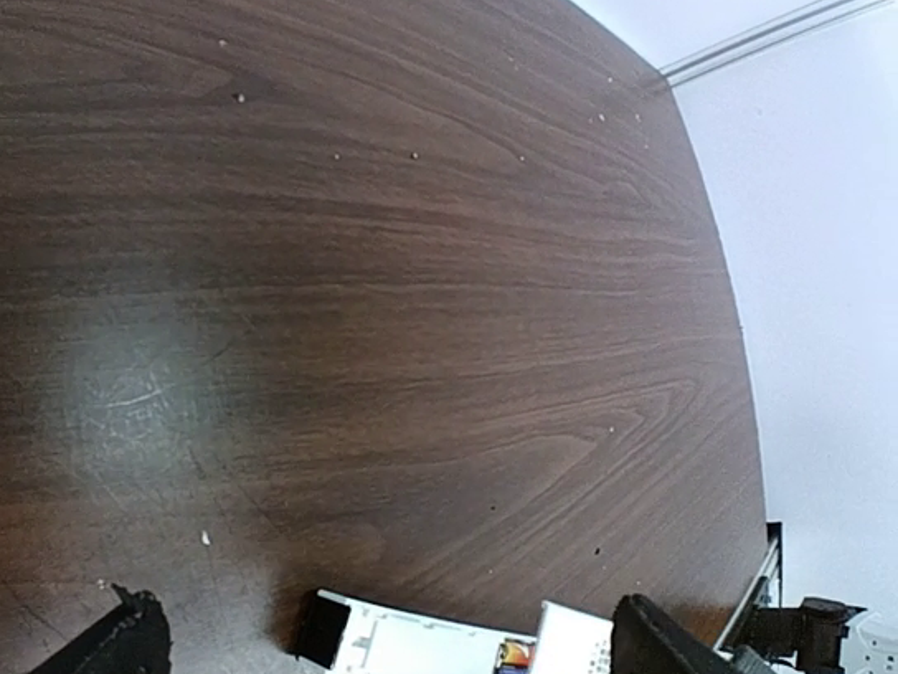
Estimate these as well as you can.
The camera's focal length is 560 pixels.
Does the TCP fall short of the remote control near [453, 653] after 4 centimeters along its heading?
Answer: Yes
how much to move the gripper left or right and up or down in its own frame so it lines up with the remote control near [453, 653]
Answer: 0.026 meters to the right, 0.109 meters down
